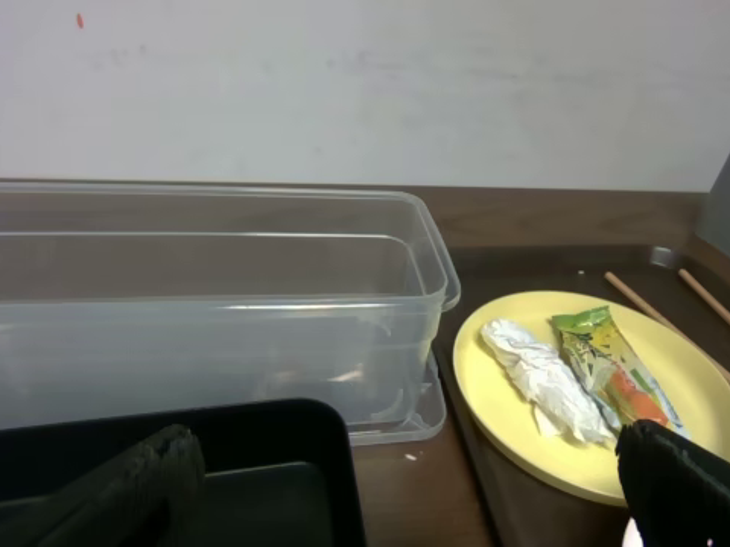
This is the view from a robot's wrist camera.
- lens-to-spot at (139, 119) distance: 54.4 cm
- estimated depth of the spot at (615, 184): 63.4 cm
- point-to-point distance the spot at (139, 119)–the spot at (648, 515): 58.3 cm
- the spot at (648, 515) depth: 7.8 cm
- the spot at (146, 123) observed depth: 54.7 cm
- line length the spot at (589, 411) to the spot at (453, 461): 8.5 cm
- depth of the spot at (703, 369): 32.0 cm
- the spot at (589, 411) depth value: 27.8 cm
